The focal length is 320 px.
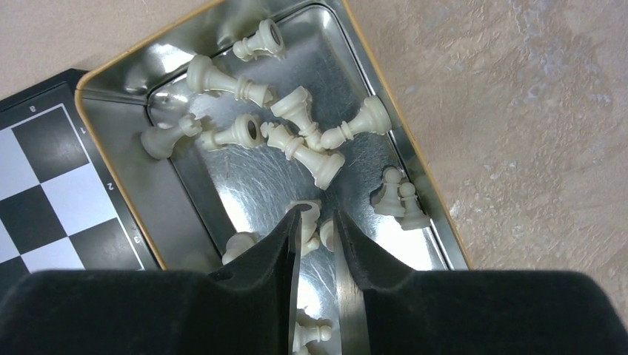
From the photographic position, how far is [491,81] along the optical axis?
0.539ft

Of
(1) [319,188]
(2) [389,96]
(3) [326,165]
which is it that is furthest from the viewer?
(1) [319,188]

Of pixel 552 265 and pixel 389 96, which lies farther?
pixel 552 265

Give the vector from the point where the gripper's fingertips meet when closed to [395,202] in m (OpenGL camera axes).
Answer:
(0.040, 0.005, -0.015)

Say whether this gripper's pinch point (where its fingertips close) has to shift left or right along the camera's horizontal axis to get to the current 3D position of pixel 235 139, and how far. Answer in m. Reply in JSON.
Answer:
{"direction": "left", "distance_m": 0.041}

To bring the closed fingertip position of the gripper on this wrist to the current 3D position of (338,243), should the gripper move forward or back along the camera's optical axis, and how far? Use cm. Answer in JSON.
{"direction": "back", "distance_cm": 2.8}

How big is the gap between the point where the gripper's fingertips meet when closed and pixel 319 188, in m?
0.030

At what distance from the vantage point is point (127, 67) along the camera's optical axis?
134 millimetres

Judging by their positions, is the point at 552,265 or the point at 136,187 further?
the point at 552,265

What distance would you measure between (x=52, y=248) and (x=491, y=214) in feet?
0.800

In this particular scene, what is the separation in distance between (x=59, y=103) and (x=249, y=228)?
117 millimetres

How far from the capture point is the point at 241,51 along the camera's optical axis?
16.0 centimetres

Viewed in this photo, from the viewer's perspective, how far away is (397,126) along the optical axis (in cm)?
15.0

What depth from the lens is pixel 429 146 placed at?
0.563ft

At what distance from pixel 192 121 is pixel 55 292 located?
140 millimetres

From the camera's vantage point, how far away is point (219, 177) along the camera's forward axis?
179mm

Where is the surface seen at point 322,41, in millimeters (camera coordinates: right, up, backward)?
(1, 73, -164)

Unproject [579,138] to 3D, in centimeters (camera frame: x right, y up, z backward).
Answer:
(13.6, 2.3, -16.7)

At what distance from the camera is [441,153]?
17.2cm

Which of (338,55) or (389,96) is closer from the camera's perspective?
(389,96)

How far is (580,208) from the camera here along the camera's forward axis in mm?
173

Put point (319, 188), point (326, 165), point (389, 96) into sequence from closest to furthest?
point (389, 96) < point (326, 165) < point (319, 188)

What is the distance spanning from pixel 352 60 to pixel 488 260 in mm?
134

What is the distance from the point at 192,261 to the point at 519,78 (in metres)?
0.191

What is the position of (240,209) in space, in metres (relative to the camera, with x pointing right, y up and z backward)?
(-0.045, -0.015, -0.181)

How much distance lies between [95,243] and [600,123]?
0.907 feet

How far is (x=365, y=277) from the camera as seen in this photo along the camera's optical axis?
7.2 centimetres
